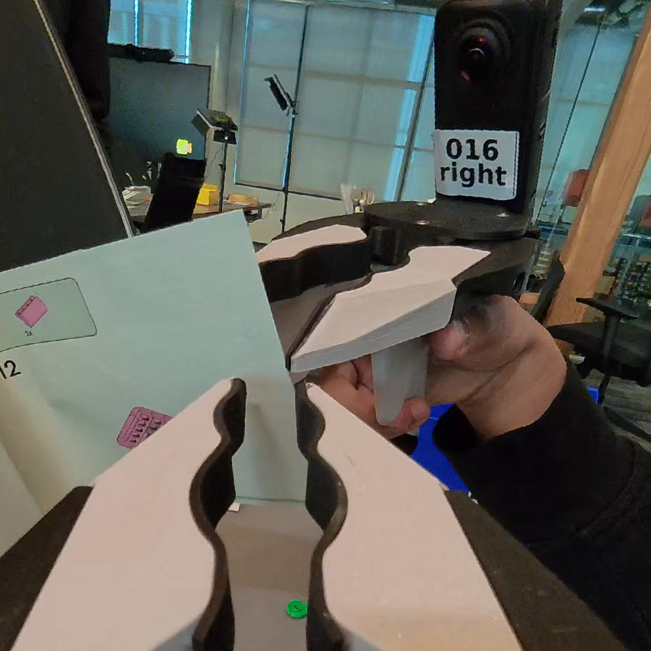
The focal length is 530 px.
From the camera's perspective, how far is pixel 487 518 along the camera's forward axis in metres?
0.087

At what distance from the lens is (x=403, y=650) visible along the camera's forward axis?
6.1 cm

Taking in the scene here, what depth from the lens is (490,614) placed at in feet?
0.222

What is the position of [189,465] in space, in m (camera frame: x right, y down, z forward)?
(-0.026, 0.027, 0.095)

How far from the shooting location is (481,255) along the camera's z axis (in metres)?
0.210

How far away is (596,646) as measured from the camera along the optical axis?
0.064 metres

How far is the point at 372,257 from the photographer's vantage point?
0.250 meters

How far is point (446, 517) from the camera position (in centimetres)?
8.6

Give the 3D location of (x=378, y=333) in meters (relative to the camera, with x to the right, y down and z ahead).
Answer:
(0.016, 0.005, 0.164)

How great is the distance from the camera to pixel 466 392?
0.933 feet

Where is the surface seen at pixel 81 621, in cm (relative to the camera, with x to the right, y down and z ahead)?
(-3.3, 4.0, 6.1)

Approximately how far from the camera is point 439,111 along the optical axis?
0.857 ft
